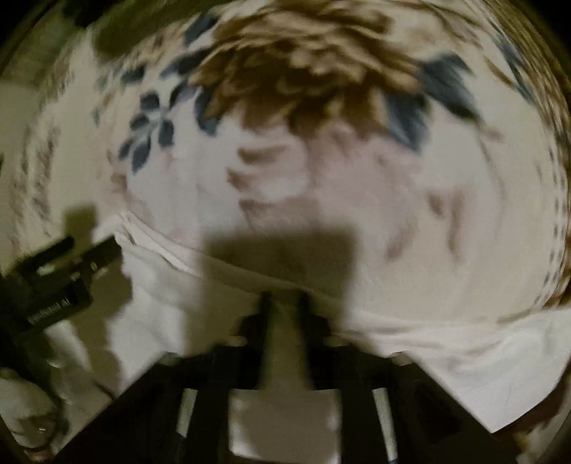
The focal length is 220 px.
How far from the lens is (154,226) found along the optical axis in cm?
15.3

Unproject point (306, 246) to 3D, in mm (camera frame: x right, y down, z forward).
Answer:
(13, 3, 125)

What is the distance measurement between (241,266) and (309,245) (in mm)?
46

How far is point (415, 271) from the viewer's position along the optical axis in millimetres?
110

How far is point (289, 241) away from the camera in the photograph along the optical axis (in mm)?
127

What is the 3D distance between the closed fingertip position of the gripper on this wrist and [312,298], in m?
0.017

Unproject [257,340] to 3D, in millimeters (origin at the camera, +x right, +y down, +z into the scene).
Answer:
(-10, 39, 78)

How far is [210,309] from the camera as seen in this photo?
0.139m

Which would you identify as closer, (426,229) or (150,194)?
(426,229)

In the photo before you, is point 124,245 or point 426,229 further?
point 124,245

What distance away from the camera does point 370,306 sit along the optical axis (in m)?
0.119

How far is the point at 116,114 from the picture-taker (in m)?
0.153

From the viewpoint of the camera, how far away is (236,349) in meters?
0.072

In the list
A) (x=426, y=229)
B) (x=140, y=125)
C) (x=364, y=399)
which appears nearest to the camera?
(x=364, y=399)

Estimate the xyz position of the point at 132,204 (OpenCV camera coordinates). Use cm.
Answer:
(-13.6, -3.3, 15.8)

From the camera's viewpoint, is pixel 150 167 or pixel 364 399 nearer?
pixel 364 399

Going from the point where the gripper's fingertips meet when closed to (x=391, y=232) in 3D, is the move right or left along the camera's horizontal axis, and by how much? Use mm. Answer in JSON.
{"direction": "right", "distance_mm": 59}

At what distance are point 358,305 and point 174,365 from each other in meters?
0.102

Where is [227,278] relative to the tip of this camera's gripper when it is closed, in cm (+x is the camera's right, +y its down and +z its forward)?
(-3.8, -1.2, 1.0)

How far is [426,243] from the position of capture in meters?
0.106

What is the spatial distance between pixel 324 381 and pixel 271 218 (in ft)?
0.301

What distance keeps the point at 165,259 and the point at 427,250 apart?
18.1 cm

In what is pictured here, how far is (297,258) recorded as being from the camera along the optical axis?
0.418 feet

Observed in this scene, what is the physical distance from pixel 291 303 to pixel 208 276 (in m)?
0.060

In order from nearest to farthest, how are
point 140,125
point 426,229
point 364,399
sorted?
point 364,399, point 426,229, point 140,125

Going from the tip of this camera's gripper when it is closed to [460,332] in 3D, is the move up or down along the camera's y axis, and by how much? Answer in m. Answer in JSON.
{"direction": "down", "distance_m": 0.025}

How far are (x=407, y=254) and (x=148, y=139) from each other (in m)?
0.213
